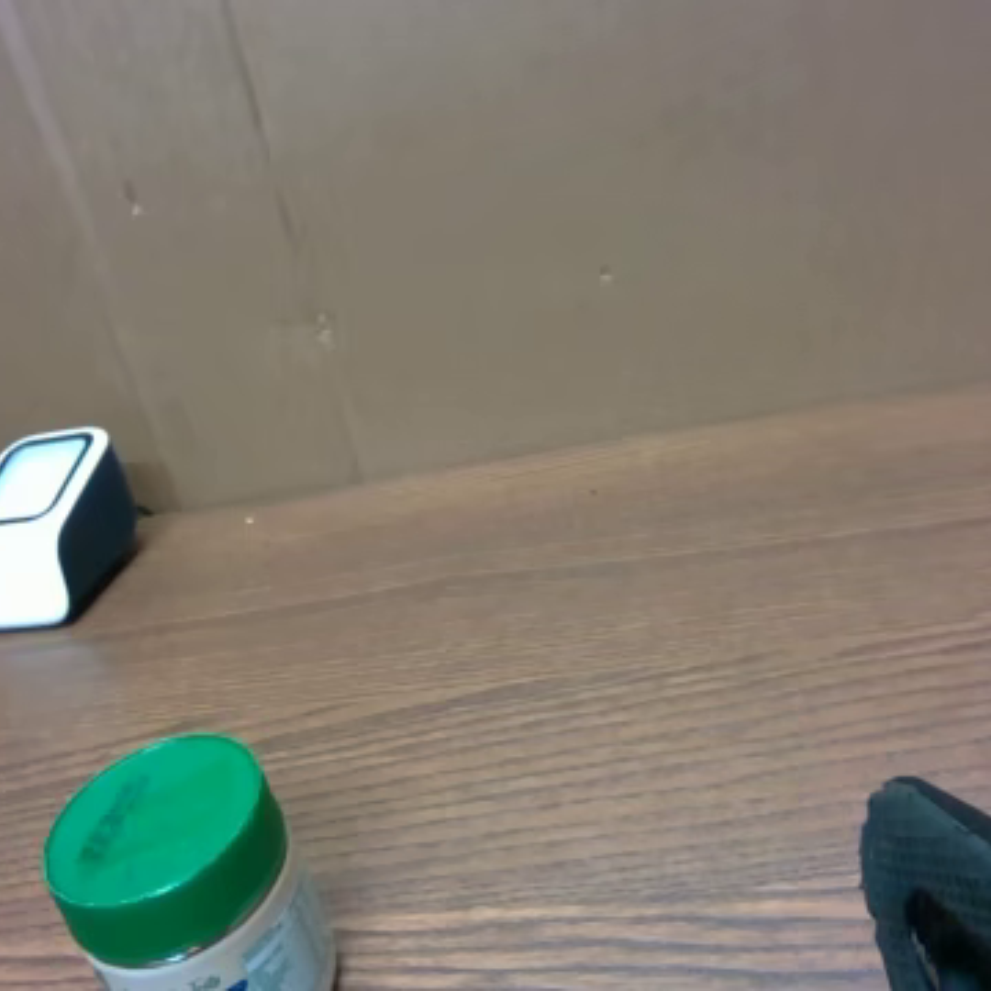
If I want the jaws centered on the round green lid vertically in the wrist view, how far up or down do I go, in centimetres? Format: JSON Count up as positive.
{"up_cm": -12.2}

What advance is still needed to bring the fingertips level with the round green lid, in centimetres? Format: JSON
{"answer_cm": 11.5}

Tell me whether the round green lid is left or right of the end effector. Format: JSON
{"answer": "left"}

